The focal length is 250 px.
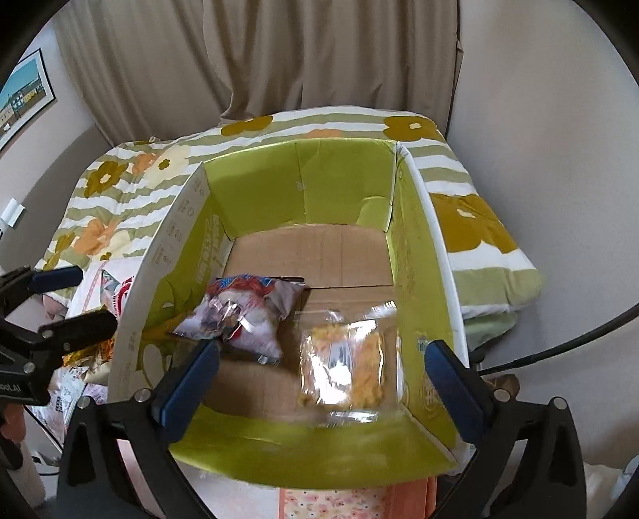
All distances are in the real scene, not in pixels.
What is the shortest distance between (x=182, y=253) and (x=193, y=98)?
1368 millimetres

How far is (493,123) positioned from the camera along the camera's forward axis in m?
0.600

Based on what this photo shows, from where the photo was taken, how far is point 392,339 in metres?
0.235

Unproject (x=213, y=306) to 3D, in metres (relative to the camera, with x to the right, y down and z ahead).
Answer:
(-0.094, 0.029, 0.201)

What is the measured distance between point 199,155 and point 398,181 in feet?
3.252

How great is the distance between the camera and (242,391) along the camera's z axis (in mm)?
229

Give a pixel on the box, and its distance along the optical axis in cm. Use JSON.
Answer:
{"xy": [415, 279], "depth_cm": 20.2}

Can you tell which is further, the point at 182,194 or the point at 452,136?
the point at 452,136

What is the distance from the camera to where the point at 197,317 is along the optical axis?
19.9 centimetres

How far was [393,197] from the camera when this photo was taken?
28.5cm

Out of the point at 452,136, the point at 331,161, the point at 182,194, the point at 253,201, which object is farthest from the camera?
the point at 452,136

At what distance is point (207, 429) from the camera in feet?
0.564

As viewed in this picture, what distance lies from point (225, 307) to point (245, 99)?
1.316m

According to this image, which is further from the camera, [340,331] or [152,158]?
[152,158]

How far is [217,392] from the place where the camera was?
0.230m

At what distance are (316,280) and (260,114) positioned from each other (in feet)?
3.996

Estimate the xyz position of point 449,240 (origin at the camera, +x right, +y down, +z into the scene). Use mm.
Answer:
(277, -72, 470)

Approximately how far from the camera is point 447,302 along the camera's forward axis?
13.3 cm
